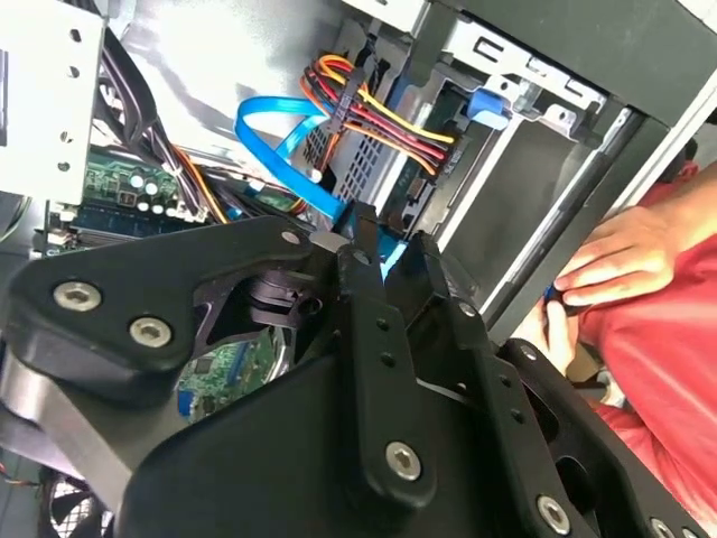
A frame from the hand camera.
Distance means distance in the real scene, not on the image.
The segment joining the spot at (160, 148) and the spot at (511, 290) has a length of 20 cm.
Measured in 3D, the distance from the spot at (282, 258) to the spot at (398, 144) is 10 cm.
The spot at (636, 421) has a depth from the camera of 73 cm.
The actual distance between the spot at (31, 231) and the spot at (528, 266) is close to 32 cm.
